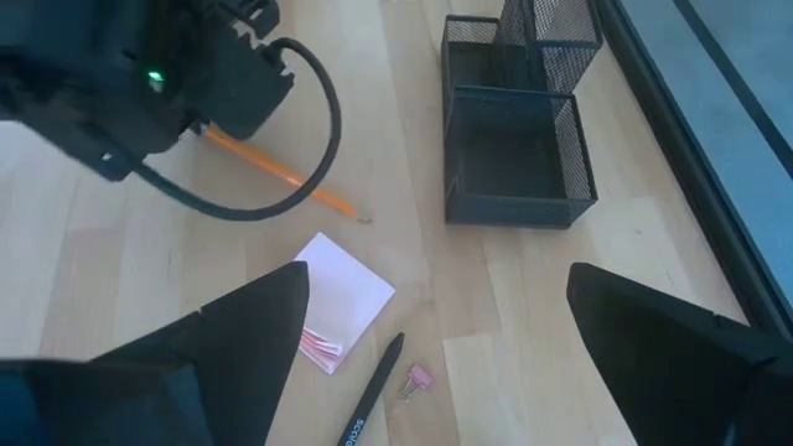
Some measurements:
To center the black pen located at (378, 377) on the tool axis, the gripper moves 2 cm left and 14 cm down.
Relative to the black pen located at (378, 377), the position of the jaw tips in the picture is higher.
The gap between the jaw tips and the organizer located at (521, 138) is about 30 cm.
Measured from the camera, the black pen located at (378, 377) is 28 cm away.
